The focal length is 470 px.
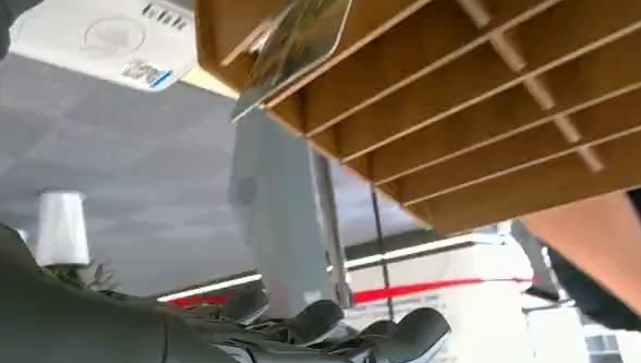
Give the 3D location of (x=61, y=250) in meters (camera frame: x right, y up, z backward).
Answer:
(-1.380, -0.366, -2.441)

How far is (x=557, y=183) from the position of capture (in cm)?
24.8

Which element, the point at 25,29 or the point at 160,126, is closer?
the point at 25,29

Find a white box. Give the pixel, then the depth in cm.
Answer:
[99, 35], 24.2 cm

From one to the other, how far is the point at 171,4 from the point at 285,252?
115.6 cm

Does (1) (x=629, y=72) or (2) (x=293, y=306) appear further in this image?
(2) (x=293, y=306)

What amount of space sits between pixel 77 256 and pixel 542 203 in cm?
268.6

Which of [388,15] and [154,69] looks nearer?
[388,15]

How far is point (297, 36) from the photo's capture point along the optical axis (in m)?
0.151

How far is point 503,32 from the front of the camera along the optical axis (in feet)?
0.586

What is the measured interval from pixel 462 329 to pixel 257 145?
3963 millimetres

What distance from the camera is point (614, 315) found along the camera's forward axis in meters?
0.692

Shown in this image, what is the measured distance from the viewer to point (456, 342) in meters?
4.667

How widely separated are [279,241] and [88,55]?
3.669 feet

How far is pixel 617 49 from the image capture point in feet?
0.620

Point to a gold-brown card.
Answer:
[301, 24]

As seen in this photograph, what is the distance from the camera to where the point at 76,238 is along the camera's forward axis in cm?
251.3

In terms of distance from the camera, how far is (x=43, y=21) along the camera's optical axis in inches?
8.86

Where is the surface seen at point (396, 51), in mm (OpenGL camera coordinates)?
(32, 55, -206)
